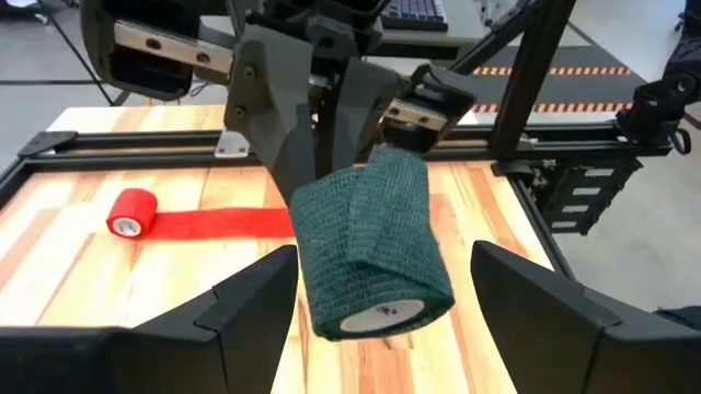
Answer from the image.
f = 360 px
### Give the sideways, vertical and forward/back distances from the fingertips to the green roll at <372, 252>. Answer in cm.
Roughly 0.4 centimeters left, 0.2 centimeters up and 0.3 centimeters forward.

